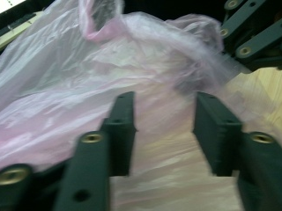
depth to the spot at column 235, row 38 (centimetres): 13
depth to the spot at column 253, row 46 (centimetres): 11
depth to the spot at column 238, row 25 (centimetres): 12
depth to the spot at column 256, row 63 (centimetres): 12
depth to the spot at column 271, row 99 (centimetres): 34
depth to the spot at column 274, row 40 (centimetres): 11
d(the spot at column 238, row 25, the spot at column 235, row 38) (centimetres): 1
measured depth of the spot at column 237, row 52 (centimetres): 12
